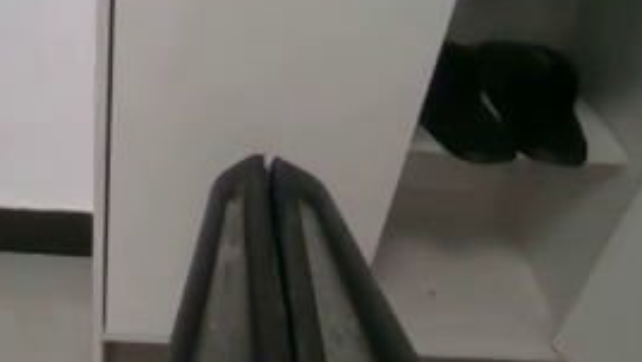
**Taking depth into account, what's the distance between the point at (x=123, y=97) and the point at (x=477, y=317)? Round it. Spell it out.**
forty-six centimetres

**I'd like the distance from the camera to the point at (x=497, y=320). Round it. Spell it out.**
eighty-two centimetres

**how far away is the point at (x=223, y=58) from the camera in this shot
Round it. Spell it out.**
fifty-two centimetres

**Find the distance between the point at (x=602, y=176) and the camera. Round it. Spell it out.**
seventy-seven centimetres

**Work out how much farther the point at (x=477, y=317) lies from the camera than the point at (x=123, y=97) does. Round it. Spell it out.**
thirty centimetres

